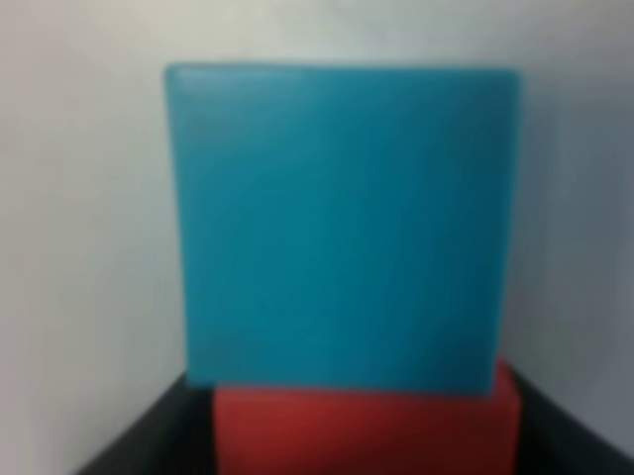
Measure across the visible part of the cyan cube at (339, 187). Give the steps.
Actual span ≈ 4.7 cm
Edge pixels: (335, 387), (342, 68)
Span in the image = sqrt((342 - 335)^2 + (387 - 68)^2) = 319 px
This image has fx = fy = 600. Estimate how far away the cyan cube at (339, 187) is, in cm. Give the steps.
Distance = focal length * actual span / span in the image = 600 * 4.7 / 319 = 8.8 cm
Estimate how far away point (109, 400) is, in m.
0.101
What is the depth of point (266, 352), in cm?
9.2
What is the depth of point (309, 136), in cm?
8.1
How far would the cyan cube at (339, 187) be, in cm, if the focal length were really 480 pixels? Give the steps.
Distance = focal length * actual span / span in the image = 480 * 4.7 / 319 = 7.1 cm
